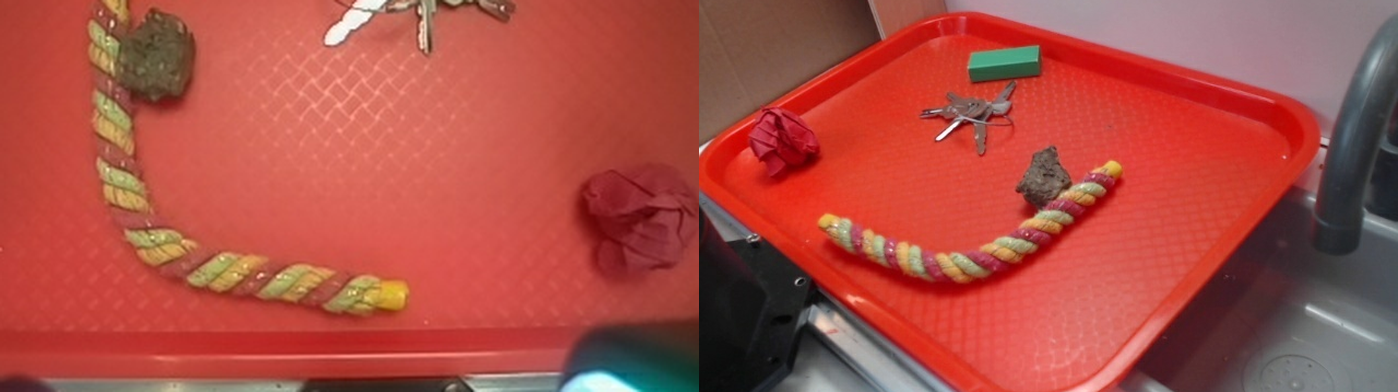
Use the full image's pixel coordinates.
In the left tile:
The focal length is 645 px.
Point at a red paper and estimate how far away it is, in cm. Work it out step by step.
Position in the image: (639, 223)
Opposite edges: (633, 168), (655, 269)
Span in the image = √((655 - 633)² + (269 - 168)²) = 103 px
True span ≈ 4.2 cm
Distance = focal length · true span / span in the image = 645 · 4.2 / 103 = 26.3 cm
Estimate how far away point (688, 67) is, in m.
0.30
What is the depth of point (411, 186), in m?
0.29
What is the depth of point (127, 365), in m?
0.27
